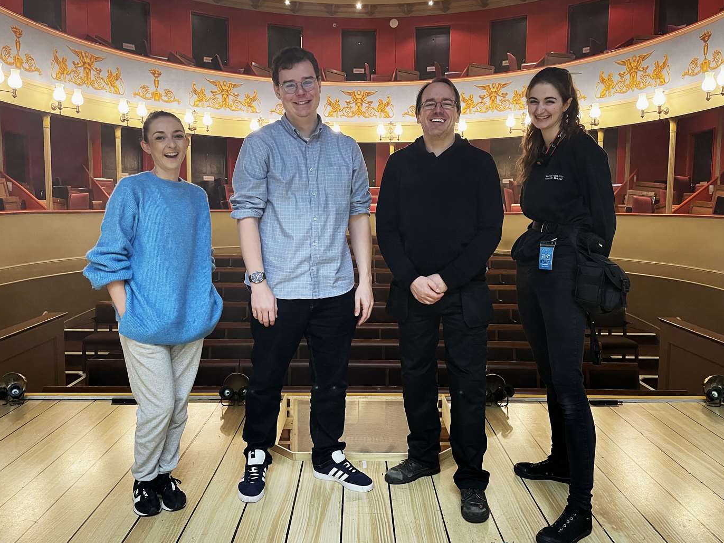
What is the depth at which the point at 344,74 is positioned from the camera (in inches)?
367

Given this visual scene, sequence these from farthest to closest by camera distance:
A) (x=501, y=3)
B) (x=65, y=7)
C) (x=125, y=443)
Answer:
(x=501, y=3) > (x=65, y=7) > (x=125, y=443)

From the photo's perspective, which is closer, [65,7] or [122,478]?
[122,478]

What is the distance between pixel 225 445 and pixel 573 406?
1.31 metres

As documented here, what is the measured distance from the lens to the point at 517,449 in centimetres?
212

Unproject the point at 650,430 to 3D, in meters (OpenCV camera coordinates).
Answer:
(1.20, 0.66, 2.27)

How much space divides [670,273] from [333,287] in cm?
595

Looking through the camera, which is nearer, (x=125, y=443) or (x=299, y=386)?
(x=125, y=443)

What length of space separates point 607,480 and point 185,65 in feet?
27.1

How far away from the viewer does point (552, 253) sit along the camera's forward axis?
5.19 ft

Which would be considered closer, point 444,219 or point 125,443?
point 444,219

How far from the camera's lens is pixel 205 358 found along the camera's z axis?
439 centimetres

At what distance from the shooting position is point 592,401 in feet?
8.39

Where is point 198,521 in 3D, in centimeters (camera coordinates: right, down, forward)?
(-48, 74, 159)

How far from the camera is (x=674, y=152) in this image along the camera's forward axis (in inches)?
297

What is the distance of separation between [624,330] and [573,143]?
440cm

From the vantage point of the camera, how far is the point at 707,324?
5.87 meters

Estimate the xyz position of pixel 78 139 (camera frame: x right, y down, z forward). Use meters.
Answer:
(-4.46, -2.09, 8.49)

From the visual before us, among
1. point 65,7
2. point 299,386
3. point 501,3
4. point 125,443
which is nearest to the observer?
point 125,443

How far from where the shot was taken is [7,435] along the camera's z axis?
7.06 ft

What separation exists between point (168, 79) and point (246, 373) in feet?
18.6

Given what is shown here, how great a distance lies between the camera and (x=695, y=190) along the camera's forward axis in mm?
7910

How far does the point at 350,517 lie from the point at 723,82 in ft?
20.4
